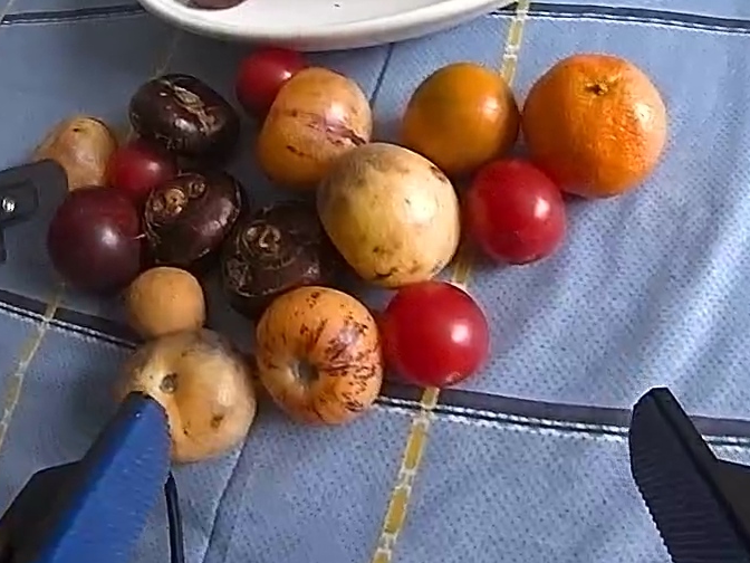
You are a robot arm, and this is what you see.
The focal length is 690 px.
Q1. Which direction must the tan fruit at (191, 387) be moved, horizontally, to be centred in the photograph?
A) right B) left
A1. A)

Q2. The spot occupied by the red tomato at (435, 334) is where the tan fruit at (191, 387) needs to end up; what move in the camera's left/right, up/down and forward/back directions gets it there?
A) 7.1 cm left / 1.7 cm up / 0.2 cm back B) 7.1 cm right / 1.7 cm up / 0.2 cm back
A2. B)

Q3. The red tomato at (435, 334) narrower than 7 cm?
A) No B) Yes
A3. B)

